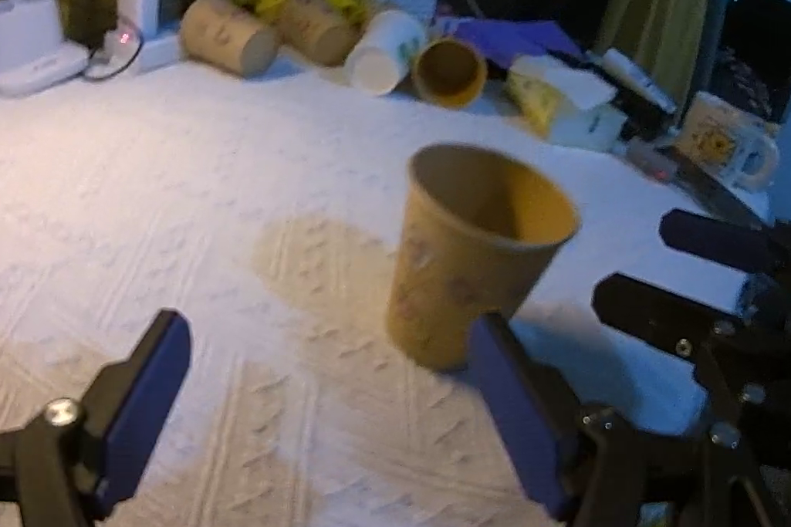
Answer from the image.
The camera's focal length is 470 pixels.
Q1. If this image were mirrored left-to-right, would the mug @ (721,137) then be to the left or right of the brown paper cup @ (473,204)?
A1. Left.

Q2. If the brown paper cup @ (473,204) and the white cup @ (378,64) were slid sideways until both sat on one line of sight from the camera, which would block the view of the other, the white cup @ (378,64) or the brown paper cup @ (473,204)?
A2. The brown paper cup.

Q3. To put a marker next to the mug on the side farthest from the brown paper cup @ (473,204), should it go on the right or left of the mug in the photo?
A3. Right.

